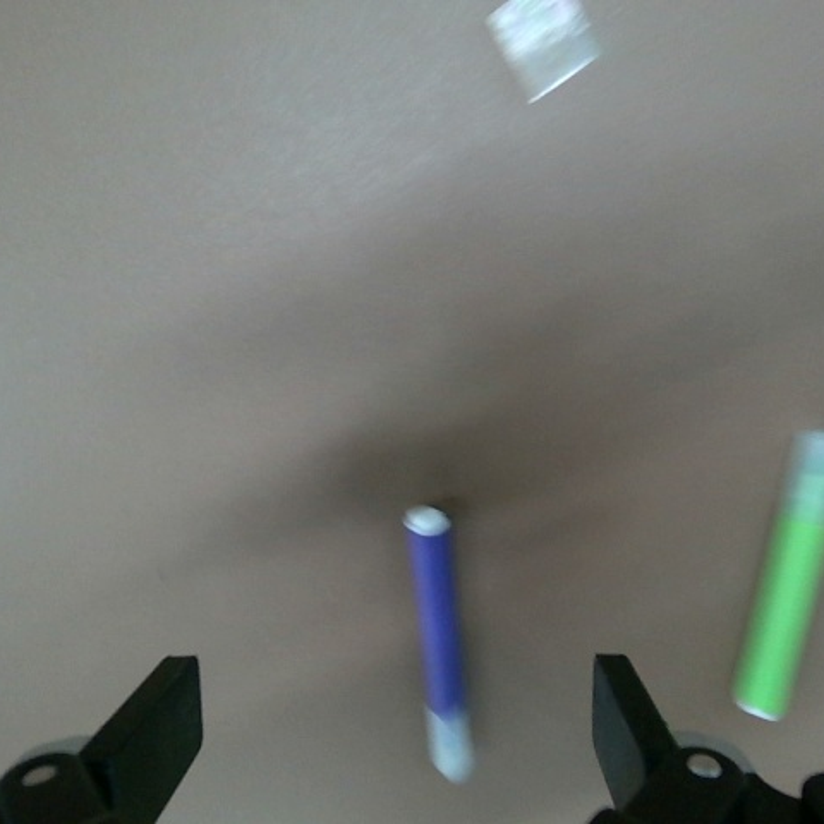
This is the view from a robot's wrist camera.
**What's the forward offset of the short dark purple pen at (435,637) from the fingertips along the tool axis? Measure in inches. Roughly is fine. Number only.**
5

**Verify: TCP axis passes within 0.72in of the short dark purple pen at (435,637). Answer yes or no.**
No

